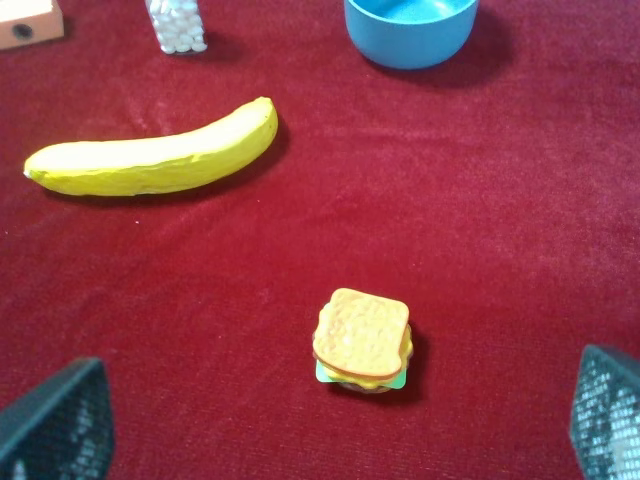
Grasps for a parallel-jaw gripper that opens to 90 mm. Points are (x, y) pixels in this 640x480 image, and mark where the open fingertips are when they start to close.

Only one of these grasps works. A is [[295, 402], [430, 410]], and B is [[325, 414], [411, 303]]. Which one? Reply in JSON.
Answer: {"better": "B", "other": "slips"}

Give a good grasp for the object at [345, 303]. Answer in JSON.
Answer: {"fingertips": [[301, 337], [428, 364]]}

